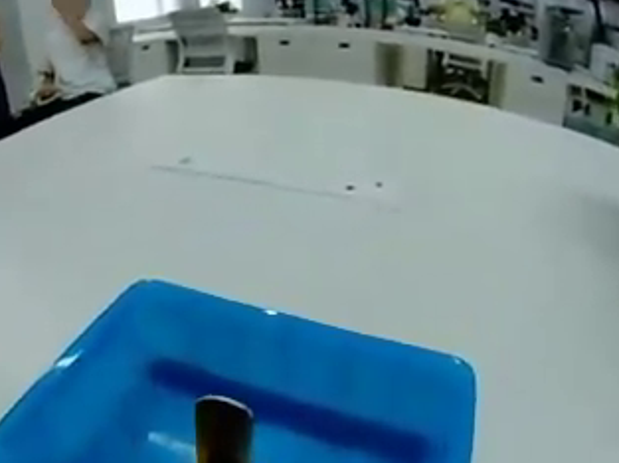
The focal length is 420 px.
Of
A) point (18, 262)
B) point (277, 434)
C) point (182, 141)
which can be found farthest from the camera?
point (182, 141)

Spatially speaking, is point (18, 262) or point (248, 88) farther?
point (248, 88)

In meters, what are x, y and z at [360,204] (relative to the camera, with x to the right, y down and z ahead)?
(0.050, -0.026, 0.405)

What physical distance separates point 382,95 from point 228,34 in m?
2.166

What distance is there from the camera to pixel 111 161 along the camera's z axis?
499 mm

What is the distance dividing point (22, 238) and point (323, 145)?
38.0 cm

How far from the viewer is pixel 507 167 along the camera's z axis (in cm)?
52.9

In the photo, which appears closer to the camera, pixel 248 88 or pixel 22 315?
pixel 22 315

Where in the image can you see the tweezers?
(216, 462)

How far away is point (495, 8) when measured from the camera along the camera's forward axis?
463.5 centimetres

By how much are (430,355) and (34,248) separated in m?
0.341

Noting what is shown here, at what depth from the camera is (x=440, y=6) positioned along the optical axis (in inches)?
178.22

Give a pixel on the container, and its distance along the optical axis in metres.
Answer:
[313,408], 0.194 metres

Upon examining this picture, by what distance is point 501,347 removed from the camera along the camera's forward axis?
24.8 centimetres

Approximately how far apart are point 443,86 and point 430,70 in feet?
0.772

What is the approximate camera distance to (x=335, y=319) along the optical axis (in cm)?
26.6

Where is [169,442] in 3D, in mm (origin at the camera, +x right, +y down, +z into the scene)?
(-65, 102, 175)

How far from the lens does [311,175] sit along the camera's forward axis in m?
0.462

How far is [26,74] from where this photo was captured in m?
3.528
